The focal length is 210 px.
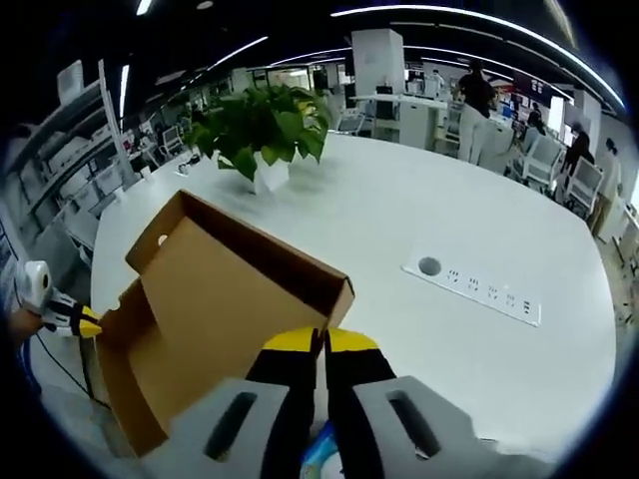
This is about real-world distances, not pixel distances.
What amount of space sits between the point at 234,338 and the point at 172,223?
22.7cm

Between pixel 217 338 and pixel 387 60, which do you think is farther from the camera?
pixel 387 60

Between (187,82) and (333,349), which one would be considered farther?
(187,82)

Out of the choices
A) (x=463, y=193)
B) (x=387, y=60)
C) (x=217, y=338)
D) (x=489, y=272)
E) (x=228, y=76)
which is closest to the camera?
(x=217, y=338)

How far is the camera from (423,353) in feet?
0.723

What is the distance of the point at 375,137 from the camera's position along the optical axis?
3256mm

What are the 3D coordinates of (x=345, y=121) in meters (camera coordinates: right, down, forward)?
(0.321, -1.450, 2.372)

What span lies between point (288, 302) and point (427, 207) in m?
0.413

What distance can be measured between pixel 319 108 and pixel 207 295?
471 millimetres

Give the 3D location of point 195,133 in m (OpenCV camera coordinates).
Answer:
(-0.321, -0.263, 0.423)

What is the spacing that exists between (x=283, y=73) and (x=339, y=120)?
4.278m

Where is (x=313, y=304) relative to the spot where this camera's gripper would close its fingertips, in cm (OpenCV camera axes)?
(-1.7, 0.0, 3.3)

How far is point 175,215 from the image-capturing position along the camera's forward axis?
27.5cm

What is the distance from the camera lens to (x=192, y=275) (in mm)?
213

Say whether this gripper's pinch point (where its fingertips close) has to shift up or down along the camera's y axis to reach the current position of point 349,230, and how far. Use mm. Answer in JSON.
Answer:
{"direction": "up", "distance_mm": 67}

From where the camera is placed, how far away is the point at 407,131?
245.9 centimetres

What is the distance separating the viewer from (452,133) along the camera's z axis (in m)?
2.032

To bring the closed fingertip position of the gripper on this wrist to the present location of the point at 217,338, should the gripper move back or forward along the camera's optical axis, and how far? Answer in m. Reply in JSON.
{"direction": "forward", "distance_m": 0.033}

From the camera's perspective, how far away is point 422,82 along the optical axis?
3491 mm

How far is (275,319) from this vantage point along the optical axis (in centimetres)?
16.1

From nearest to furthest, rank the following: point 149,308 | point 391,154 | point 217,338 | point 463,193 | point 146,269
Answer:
point 217,338, point 149,308, point 146,269, point 463,193, point 391,154

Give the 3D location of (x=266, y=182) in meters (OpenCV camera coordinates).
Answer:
(-0.145, -0.143, 0.535)

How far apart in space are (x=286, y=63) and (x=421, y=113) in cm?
474.8

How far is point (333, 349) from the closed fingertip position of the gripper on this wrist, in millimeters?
44

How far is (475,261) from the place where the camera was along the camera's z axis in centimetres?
31.3

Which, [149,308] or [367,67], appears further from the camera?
[367,67]

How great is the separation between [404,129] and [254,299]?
118.65 inches
